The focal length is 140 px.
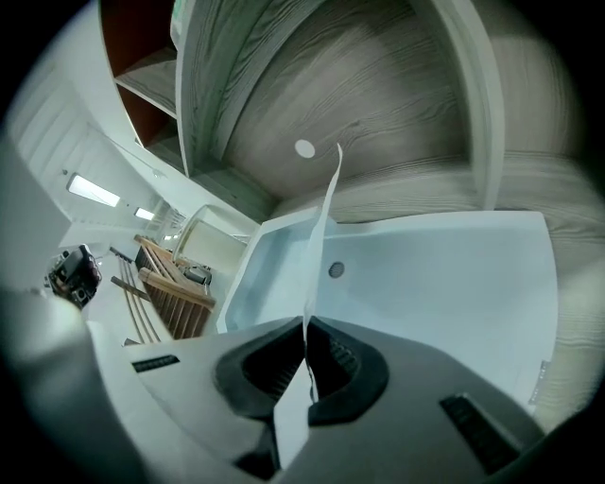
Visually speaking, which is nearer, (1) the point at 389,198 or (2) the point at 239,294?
(1) the point at 389,198

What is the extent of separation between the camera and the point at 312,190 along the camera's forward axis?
1.413 ft

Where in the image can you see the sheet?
(315, 260)

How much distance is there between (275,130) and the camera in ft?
0.905

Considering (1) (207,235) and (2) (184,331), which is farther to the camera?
(2) (184,331)

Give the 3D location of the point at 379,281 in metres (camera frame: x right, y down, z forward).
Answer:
(0.097, 0.048, 0.167)

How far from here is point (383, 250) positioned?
7.16 inches

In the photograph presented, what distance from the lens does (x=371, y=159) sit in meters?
0.252

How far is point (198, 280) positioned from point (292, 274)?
3.460 meters

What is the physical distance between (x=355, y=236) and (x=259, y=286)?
0.867 feet

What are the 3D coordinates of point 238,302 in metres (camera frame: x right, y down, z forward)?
(-0.159, 0.146, 0.316)

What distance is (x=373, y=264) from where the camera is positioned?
0.183 m

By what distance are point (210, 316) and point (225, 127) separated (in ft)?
8.462

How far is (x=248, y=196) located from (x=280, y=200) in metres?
0.133

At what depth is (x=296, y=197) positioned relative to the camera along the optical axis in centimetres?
49.1

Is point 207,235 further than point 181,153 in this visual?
Yes

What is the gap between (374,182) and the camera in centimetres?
25.6

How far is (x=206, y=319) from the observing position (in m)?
1.967
